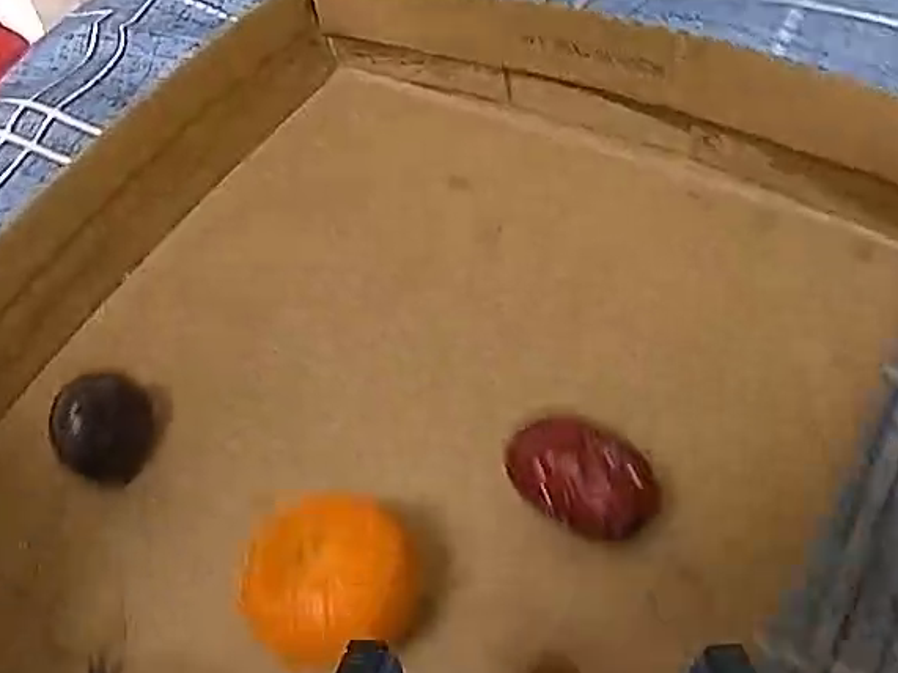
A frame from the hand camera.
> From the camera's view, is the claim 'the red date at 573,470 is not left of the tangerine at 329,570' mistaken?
no
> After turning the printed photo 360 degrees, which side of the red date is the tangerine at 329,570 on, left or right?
left
